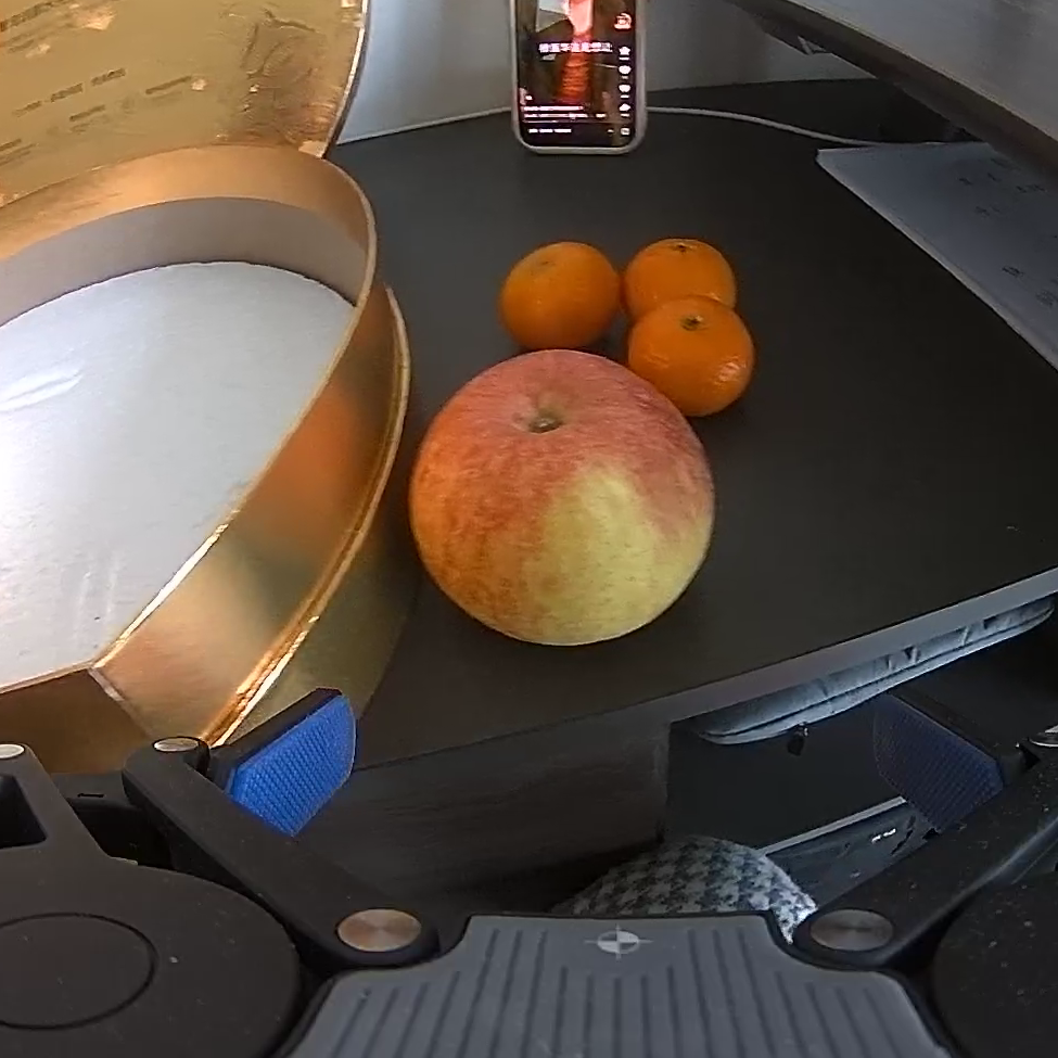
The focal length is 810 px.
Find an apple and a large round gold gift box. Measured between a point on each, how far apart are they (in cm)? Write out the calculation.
Apple: at (559, 480), depth ≈ 19.0 cm
Large round gold gift box: at (107, 45), depth ≈ 32.6 cm
Difference across the image ≈ 36.5 cm
Depth difference = 32.6 - 19.0 = 13.6 cm
Total distance = sqrt(difference across the image^2 + depth difference^2) = sqrt(36.5^2 + 13.6^2) = 39.0 cm
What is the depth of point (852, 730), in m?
0.483
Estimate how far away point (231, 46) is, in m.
0.348
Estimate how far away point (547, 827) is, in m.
0.284
